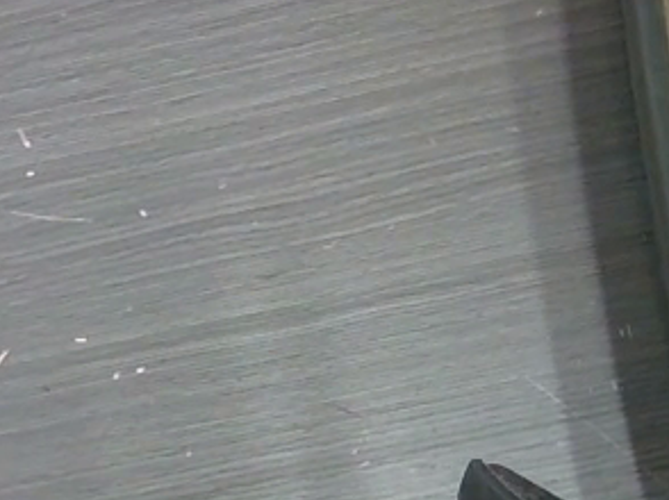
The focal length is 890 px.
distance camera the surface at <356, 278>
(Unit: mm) 379 millimetres
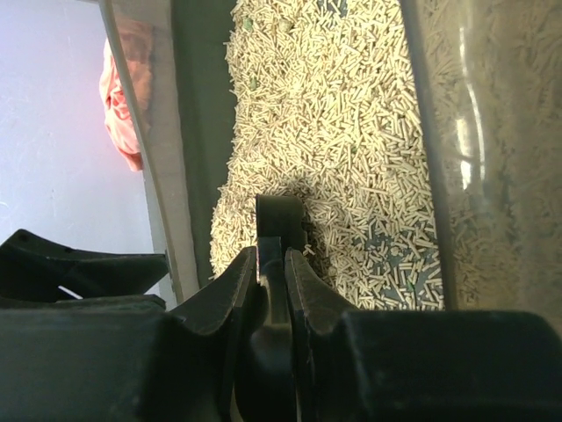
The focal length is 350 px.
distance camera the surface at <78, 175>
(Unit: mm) 696 millimetres
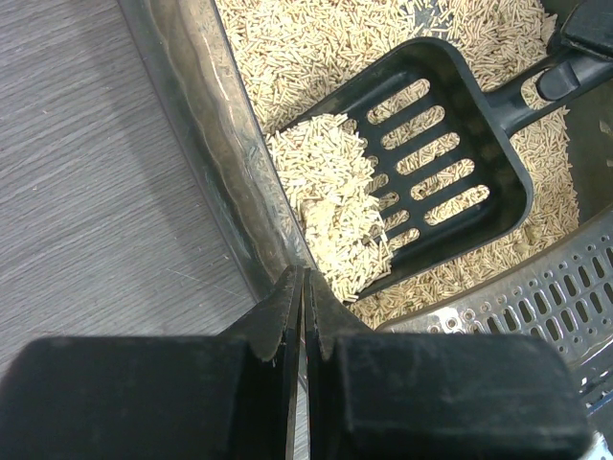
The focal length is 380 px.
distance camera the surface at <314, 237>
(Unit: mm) 192 millimetres
